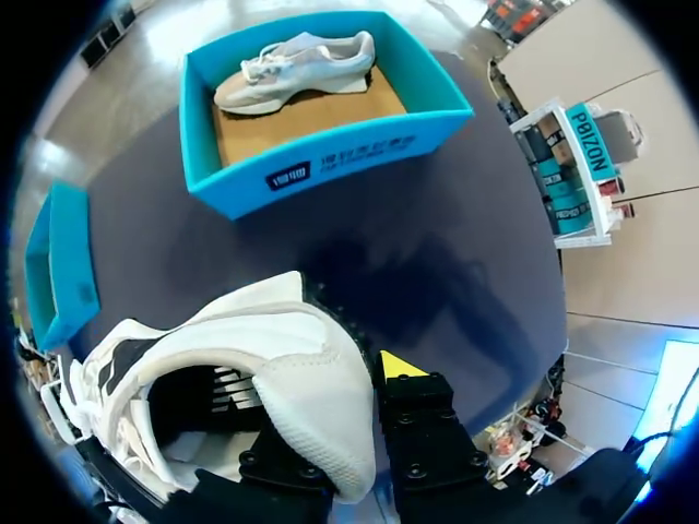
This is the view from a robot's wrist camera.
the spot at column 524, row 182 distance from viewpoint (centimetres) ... 44.1
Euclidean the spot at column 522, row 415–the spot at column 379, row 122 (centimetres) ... 242.3
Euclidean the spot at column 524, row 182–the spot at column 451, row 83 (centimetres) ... 34.0
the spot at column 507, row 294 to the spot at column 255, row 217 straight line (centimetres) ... 50.0
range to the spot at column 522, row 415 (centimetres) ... 142.2
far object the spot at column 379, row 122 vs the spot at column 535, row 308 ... spot at column 535, row 308
